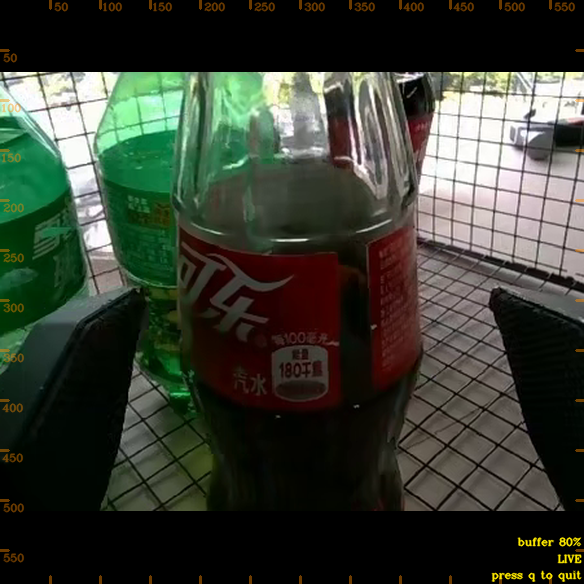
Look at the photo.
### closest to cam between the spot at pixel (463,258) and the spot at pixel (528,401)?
the spot at pixel (528,401)

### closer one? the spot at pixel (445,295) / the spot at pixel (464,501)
the spot at pixel (464,501)

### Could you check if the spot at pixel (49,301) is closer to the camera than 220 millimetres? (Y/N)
Y

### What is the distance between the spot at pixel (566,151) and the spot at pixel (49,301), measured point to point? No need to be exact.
about 501 millimetres

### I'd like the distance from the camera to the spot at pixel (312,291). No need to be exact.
about 90 millimetres

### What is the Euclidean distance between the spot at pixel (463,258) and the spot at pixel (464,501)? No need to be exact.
about 179 millimetres

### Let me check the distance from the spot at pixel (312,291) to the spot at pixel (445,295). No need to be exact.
about 203 millimetres

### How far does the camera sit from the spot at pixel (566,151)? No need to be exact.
about 493 millimetres

